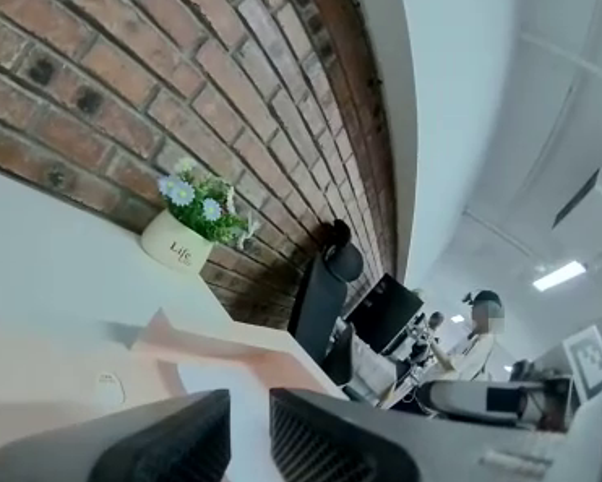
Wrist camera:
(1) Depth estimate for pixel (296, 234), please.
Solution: 79.7cm
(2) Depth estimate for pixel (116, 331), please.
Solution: 16.9cm
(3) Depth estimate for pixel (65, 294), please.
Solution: 15.1cm
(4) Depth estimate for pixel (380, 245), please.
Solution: 154.4cm
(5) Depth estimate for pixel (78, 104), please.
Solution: 22.7cm
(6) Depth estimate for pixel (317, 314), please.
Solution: 79.5cm
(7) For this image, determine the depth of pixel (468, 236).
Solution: 336.8cm
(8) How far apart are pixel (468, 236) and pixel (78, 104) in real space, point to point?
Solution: 413.4cm
